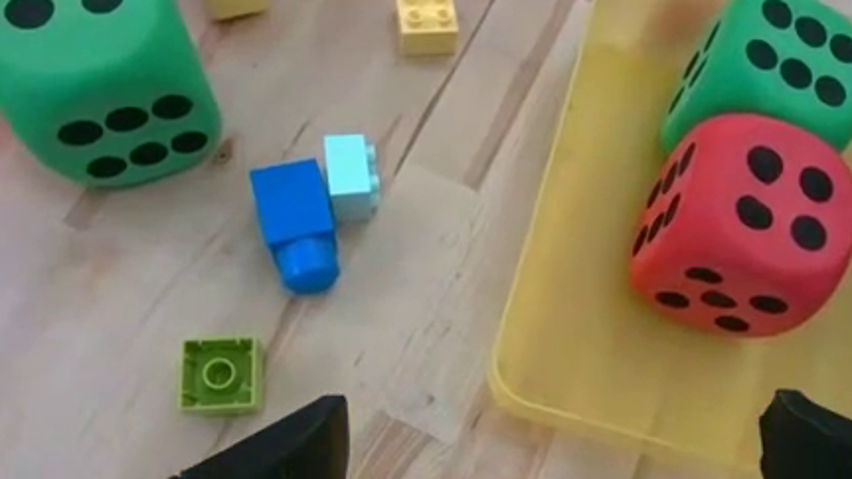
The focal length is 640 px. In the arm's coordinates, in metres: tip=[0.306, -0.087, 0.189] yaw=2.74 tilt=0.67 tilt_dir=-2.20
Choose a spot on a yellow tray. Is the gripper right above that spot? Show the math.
Yellow tray: pixel (601, 371)
Going straight down, the gripper lands at: (441, 474)
Gap right in the picture ~ 0.082 m
Gap up in the picture ~ 0.052 m
Picture right, in the arm's axes = (cos(yaw), sin(yaw)) = (cos(2.74), sin(2.74)) = (-0.920, 0.391)
Picture up, in the arm's axes = (-sin(yaw), cos(yaw)) = (-0.391, -0.920)
Move = gap right * picture right + gap up * picture up = 0.082 * (-0.920, 0.391) + 0.052 * (-0.391, -0.920) = (-0.096, -0.016) m
Target = tip + move = (0.306, -0.087) + (-0.096, -0.016) = (0.210, -0.103) m
Distance to move = sqrt((-0.096)**2 + (-0.016)**2) = 0.097 m
Lined up (within 0.02 m)? 0.097 >= 0.02, so no
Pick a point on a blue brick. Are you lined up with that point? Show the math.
Blue brick: pixel (291, 192)
Going straight down, the gripper lands at: (441, 474)
Gap right in the picture ~ -0.075 m
Gap up in the picture ~ 0.126 m
Picture right, in the arm's axes = (cos(yaw), sin(yaw)) = (cos(2.74), sin(2.74)) = (-0.920, 0.391)
Picture up, in the arm's axes = (-sin(yaw), cos(yaw)) = (-0.391, -0.920)
Move = gap right * picture right + gap up * picture up = -0.075 * (-0.920, 0.391) + 0.126 * (-0.391, -0.920) = (0.020, -0.145) m
Target = tip + move = (0.306, -0.087) + (0.020, -0.145) = (0.326, -0.232) m
Distance to move = sqrt(0.020**2 + (-0.145)**2) = 0.146 m
Lined up (within 0.02 m)? 0.146 >= 0.02, so no
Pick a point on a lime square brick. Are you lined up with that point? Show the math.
Lime square brick: pixel (220, 379)
Going straight down, the gripper lands at: (441, 474)
Gap right in the picture ~ -0.101 m
Gap up in the picture ~ 0.040 m
Picture right, in the arm's axes = (cos(yaw), sin(yaw)) = (cos(2.74), sin(2.74)) = (-0.920, 0.391)
Picture up, in the arm's axes = (-sin(yaw), cos(yaw)) = (-0.391, -0.920)
Move = gap right * picture right + gap up * picture up = -0.101 * (-0.920, 0.391) + 0.040 * (-0.391, -0.920) = (0.077, -0.076) m
Target = tip + move = (0.306, -0.087) + (0.077, -0.076) = (0.383, -0.163) m
Distance to move = sqrt(0.077**2 + (-0.076)**2) = 0.108 m
Lined up (within 0.02 m)? 0.108 >= 0.02, so no
